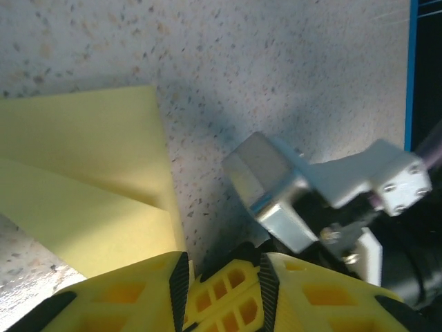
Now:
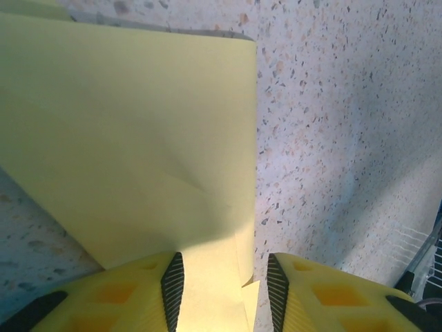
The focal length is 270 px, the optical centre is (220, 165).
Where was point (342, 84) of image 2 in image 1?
[243, 100]
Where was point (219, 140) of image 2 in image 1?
[130, 155]
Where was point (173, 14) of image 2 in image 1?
[77, 78]
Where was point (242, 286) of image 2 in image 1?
hidden
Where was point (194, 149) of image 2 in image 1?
[110, 163]
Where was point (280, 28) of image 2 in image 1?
[170, 70]
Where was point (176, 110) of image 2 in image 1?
[90, 138]
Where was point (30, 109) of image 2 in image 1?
out of view
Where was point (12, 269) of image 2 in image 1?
out of view
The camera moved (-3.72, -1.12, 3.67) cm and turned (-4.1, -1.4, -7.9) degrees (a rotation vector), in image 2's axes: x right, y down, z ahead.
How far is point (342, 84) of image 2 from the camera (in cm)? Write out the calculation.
In image 1: (243, 100)
Lens distortion: small
With the camera's turn undone = (243, 100) rotated by (4.1, 1.4, 7.9) degrees = (260, 83)
Shift in x = 260 − 342 = -82 px
Pixels from centre = 260 − 220 = 40 px
Depth = (focal length × move right − pixels from centre × move ahead) ÷ shift = (270 × (-3.72) − 40 × 3.67) ÷ (-82) = (-1004.4 − 146.8) ÷ (-82) = -1151.2 ÷ (-82) = 14.0 cm
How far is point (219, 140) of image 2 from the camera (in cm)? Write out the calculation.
In image 1: (130, 155)
Lens distortion: small
With the camera's turn undone = (130, 155) rotated by (4.1, 1.4, 7.9) degrees = (140, 124)
Shift in x = 140 − 219 = -79 px
Pixels from centre = 140 − 220 = -80 px
Depth = (focal length × move right − pixels from centre × move ahead) ÷ shift = (270 × (-3.72) − (-80) × 3.67) ÷ (-79) = (-1004.4 − (-293.6)) ÷ (-79) = -710.8 ÷ (-79) = 9.0 cm
